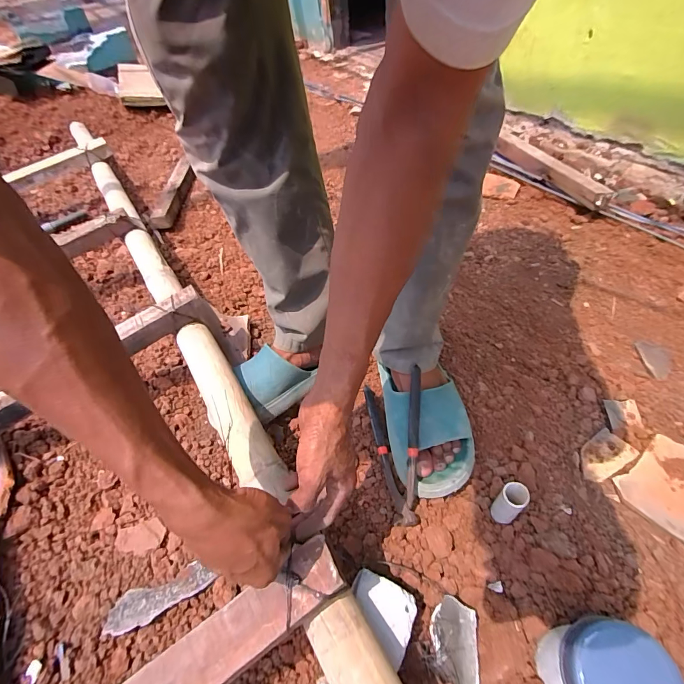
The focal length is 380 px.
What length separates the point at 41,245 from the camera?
0.809 feet

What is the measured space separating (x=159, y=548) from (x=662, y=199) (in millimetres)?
1373

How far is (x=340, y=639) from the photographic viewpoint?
1.138ft

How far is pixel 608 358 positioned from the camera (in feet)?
2.235

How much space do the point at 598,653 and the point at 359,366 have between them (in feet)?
1.094

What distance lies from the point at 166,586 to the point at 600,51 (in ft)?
4.955

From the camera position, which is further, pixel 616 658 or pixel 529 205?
pixel 529 205

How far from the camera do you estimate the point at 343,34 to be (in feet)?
6.401

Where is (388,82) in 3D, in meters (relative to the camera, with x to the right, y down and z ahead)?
(0.033, -0.175, 0.263)

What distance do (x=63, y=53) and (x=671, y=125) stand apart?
2443 millimetres

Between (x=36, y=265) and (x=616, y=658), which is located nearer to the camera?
(x=36, y=265)

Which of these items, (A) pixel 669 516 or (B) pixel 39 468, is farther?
(B) pixel 39 468

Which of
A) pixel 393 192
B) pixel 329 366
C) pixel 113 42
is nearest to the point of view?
pixel 393 192

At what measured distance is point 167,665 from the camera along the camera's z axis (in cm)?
33.1

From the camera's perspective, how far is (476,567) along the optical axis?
466 millimetres

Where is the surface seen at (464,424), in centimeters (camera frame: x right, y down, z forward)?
(18.2, 12.4, 54.5)

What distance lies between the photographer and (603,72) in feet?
3.369

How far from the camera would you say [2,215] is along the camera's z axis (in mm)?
233

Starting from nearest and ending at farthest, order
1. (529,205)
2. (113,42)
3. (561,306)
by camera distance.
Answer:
(561,306)
(529,205)
(113,42)

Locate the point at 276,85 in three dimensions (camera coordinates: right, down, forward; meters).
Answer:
(-0.075, -0.300, 0.461)

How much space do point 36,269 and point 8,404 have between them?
466 mm

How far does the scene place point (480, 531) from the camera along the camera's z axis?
1.612 ft

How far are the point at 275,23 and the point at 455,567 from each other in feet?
2.237
